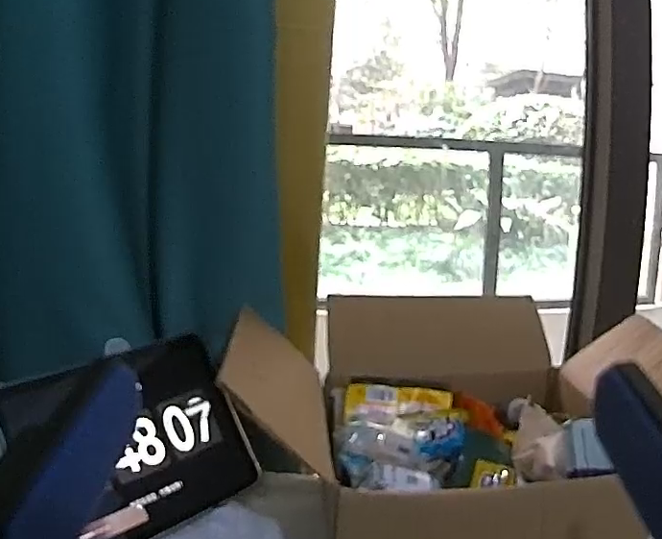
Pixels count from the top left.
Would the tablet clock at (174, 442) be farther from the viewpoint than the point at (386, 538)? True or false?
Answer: True
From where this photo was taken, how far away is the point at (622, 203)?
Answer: 66 cm
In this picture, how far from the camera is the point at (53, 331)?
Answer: 56 cm
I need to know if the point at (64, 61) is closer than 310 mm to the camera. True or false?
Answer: False
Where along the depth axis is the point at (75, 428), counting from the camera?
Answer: 9 cm
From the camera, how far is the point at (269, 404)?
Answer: 44 cm
